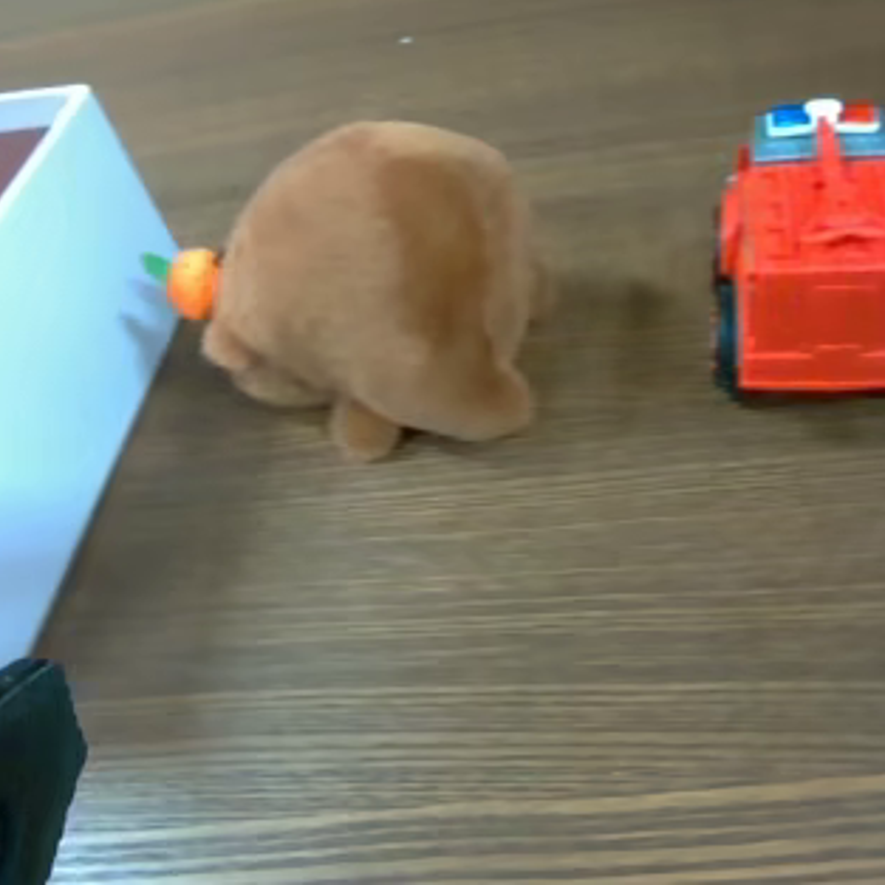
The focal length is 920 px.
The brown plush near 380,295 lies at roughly 25.8 centimetres from the camera.
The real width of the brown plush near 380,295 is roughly 9.6 centimetres.
